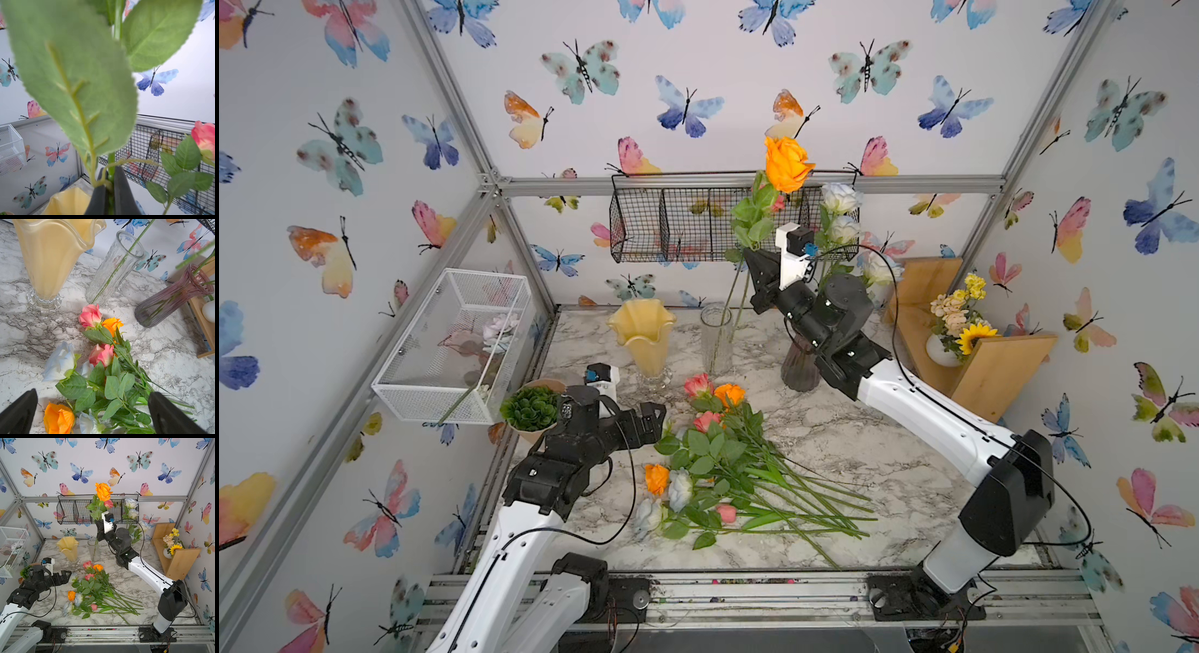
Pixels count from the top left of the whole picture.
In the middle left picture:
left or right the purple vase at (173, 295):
Right
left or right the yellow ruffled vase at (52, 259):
Left
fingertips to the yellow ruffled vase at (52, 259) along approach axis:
0.147 metres
